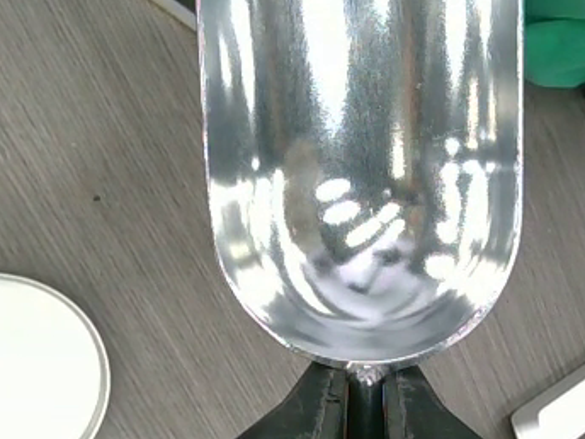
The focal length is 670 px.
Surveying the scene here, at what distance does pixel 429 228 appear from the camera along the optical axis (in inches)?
4.80

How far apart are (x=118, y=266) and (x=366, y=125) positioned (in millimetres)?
191

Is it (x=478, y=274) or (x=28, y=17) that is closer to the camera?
(x=478, y=274)

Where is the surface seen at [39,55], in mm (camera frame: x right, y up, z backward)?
(-98, 64, -284)

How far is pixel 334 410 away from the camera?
10.1cm

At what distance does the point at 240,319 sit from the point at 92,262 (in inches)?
2.69

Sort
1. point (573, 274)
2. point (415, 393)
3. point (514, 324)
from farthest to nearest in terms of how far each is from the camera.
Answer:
1. point (573, 274)
2. point (514, 324)
3. point (415, 393)

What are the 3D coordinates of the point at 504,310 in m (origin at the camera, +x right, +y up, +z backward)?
(0.125, -0.053, -0.378)

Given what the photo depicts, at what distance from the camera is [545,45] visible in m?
0.345

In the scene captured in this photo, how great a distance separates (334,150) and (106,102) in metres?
0.194

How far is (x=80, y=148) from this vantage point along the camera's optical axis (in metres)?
0.287

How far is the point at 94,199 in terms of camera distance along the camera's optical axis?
0.943 ft

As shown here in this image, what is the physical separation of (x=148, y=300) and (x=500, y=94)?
0.208 meters

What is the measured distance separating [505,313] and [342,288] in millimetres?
285

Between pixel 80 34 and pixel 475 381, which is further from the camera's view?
pixel 475 381

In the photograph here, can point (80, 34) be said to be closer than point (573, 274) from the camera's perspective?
Yes

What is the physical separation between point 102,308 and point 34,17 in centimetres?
11.8

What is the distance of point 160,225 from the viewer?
29.8 centimetres

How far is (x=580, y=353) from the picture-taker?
0.404 metres

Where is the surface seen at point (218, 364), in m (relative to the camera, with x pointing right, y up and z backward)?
(-0.033, -0.066, -0.302)

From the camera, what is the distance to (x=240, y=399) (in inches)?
12.00

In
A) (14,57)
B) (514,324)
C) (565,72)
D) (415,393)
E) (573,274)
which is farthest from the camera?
(573,274)

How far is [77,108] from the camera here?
0.288 m
